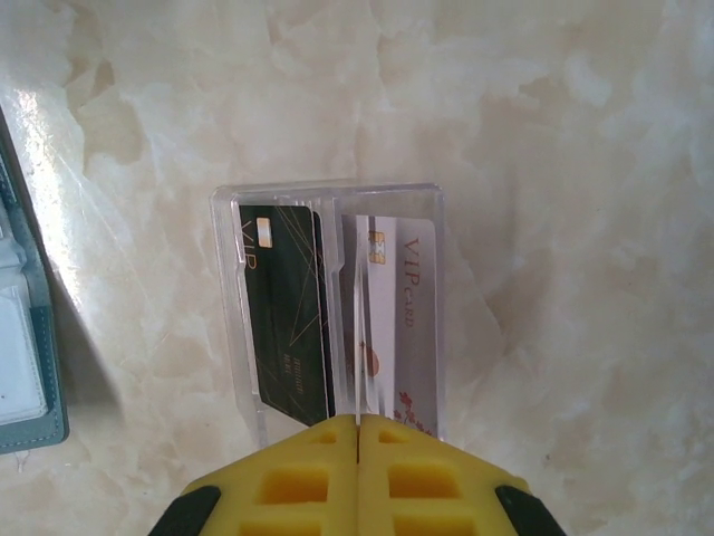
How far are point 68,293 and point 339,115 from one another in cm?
14.1

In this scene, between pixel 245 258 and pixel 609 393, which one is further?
pixel 609 393

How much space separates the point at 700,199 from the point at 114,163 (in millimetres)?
266

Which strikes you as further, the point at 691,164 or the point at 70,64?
the point at 691,164

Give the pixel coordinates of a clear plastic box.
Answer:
[336,193]

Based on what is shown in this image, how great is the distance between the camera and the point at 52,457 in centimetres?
20.7

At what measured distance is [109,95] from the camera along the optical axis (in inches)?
6.91

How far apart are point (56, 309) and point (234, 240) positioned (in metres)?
0.09

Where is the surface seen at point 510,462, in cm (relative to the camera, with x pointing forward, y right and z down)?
(23.0, 8.1, 10.0)

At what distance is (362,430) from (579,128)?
0.18m

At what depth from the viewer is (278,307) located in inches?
6.51

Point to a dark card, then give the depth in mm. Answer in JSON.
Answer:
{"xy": [287, 324], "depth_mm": 164}

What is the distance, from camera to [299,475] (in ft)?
0.23

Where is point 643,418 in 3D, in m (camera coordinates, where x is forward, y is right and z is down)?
(0.231, 0.152, 0.077)

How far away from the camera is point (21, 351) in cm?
17.7

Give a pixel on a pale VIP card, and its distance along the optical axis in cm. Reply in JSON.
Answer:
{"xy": [407, 324], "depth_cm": 13.9}

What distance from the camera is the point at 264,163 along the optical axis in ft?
0.61

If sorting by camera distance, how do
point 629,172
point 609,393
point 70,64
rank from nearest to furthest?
point 70,64
point 629,172
point 609,393

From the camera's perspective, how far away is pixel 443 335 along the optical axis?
0.20 meters

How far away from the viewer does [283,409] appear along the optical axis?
0.18m
